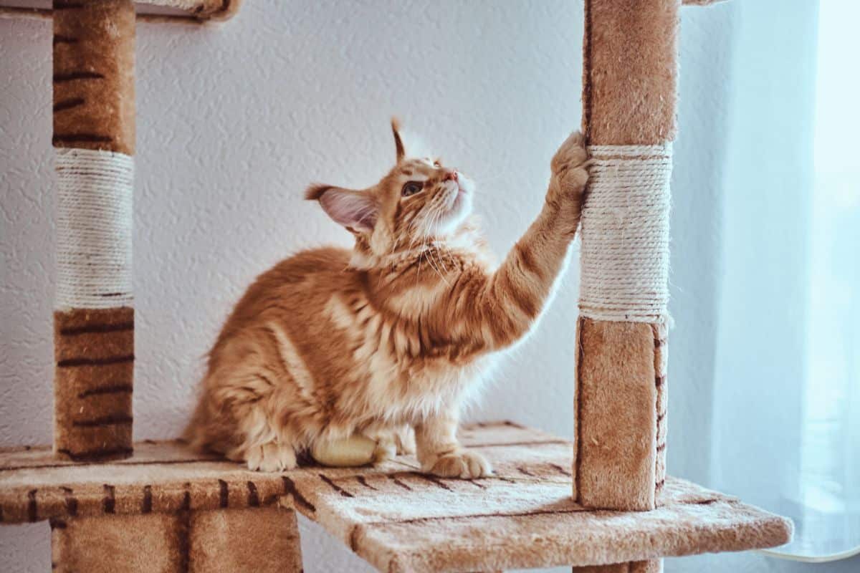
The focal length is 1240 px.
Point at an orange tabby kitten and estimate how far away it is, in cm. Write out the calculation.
Position in the image: (383, 321)
Edges: (208, 448), (586, 173)
Apparent size = √((586 - 208)² + (448 - 173)²) = 467 px
True size ≈ 42.0 cm
Distance = focal length × true size / apparent size = 1240 × 42.0 / 467 = 111.5 cm
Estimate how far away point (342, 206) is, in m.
1.117
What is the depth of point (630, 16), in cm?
95.2
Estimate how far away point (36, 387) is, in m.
1.252
